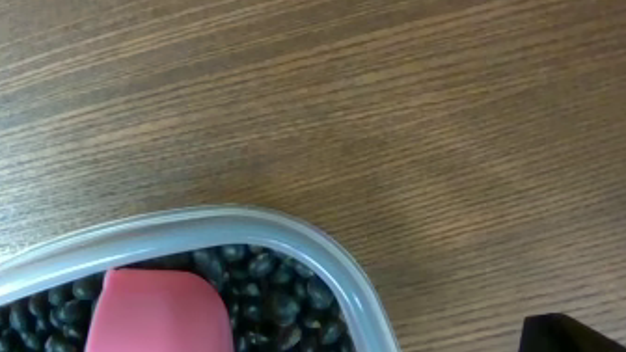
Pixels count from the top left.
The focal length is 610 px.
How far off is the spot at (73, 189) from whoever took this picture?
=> approximately 9.7 inches
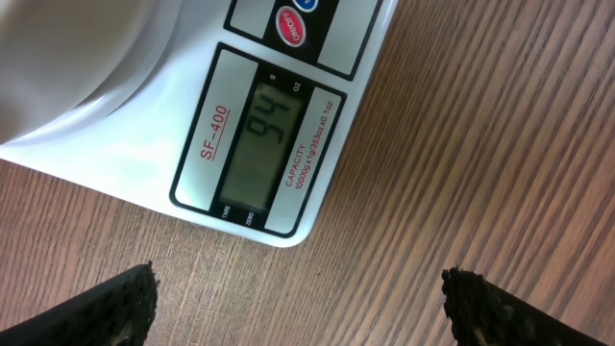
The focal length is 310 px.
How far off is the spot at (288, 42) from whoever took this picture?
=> approximately 4.9 inches
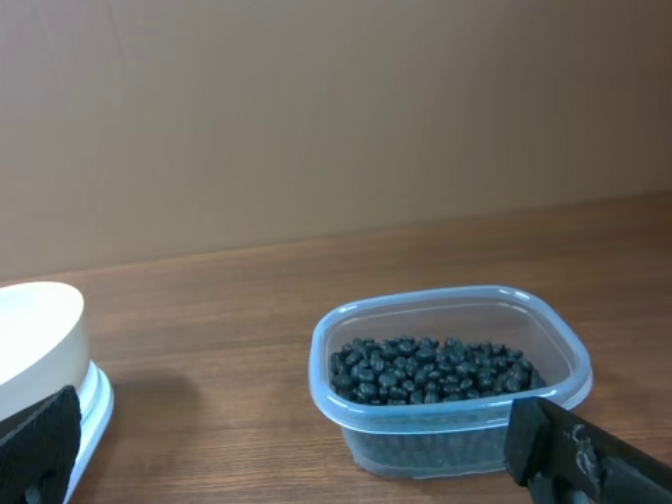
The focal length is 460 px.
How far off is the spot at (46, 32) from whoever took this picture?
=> approximately 19.9 inches
